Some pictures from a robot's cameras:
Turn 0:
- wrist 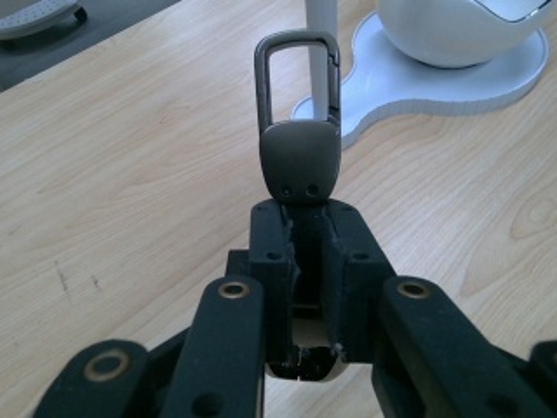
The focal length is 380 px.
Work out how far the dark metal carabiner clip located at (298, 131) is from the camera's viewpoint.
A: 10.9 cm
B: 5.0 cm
A
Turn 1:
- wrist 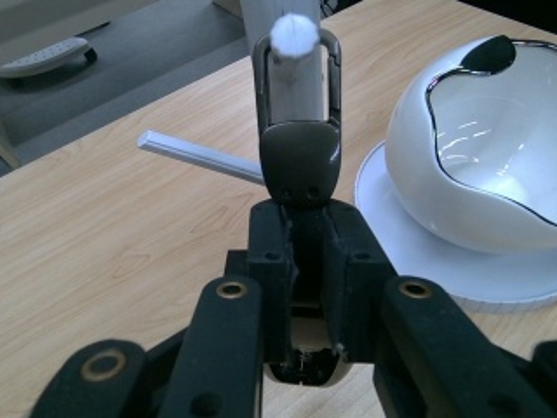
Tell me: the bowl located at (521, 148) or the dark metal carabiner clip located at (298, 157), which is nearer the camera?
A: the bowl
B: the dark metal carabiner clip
B
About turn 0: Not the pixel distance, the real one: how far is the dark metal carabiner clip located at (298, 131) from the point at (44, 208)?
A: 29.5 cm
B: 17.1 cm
A
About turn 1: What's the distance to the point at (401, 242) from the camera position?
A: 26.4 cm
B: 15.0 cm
A
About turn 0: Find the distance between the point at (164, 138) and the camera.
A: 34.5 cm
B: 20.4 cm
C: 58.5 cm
A
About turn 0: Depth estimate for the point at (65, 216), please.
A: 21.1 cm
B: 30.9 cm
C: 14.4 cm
B
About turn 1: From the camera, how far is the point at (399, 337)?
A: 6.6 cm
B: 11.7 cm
A
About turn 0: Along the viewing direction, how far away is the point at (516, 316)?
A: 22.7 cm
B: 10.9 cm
A
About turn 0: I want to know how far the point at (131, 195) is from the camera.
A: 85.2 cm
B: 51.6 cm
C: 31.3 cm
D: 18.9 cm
C
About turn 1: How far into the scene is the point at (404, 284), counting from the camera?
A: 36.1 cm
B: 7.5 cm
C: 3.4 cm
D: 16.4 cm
B
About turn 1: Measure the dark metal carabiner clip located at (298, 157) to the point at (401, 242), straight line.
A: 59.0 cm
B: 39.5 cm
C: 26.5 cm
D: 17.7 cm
D
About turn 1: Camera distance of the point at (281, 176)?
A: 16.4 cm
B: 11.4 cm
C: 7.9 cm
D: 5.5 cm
B
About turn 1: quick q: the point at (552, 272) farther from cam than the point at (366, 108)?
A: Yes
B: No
B
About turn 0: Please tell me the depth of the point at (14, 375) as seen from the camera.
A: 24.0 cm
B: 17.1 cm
A
